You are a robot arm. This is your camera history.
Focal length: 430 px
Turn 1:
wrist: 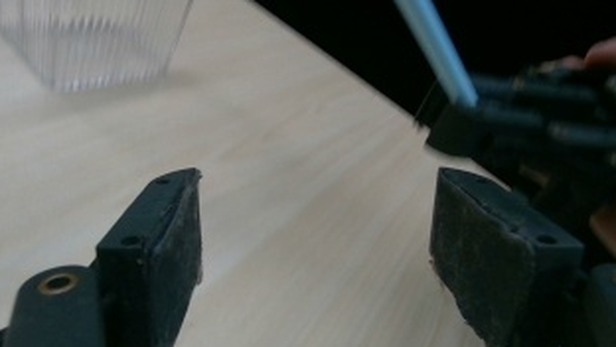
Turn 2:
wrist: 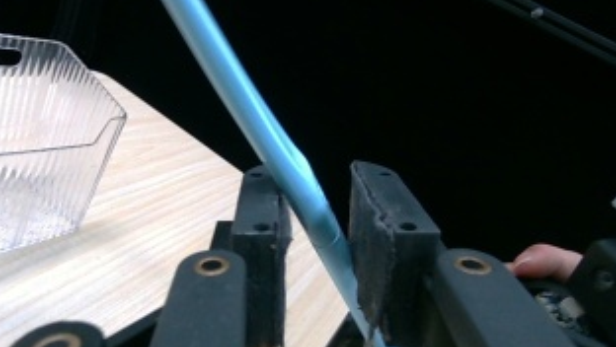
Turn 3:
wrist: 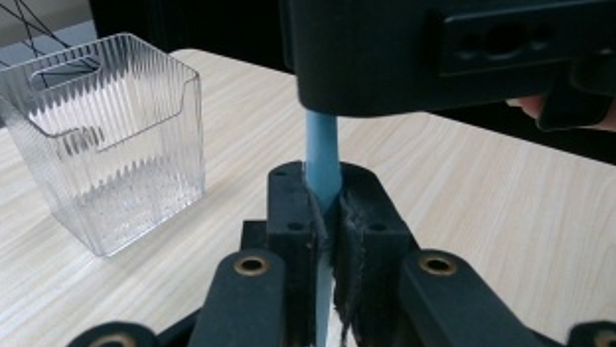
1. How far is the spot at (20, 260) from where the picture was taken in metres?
0.286 m
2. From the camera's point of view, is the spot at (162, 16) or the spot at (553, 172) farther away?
the spot at (162, 16)
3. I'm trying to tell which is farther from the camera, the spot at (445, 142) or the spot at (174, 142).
the spot at (445, 142)
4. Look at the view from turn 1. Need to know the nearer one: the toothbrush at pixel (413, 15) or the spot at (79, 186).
the toothbrush at pixel (413, 15)
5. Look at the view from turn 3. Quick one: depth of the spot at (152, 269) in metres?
0.288 m
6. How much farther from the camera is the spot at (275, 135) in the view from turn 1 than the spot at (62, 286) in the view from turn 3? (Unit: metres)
0.085 m
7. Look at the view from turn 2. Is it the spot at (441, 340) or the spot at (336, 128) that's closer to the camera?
the spot at (441, 340)
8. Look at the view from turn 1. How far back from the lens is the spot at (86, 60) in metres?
0.274 m
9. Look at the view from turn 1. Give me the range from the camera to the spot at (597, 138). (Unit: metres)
0.173 m
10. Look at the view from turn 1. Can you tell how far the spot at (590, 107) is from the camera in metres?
0.203 m
